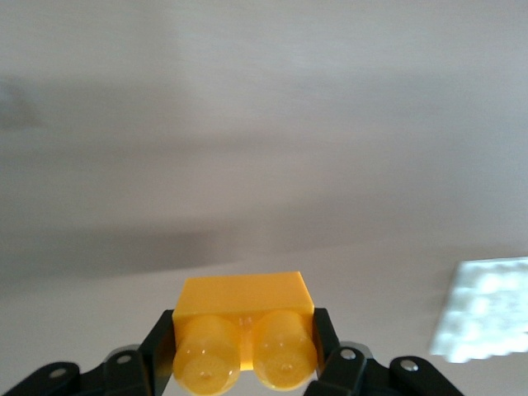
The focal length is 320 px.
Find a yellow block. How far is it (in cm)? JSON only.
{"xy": [239, 322], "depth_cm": 13.8}
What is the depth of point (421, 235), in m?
0.313
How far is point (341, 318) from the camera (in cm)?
32.5
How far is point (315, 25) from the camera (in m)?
0.220
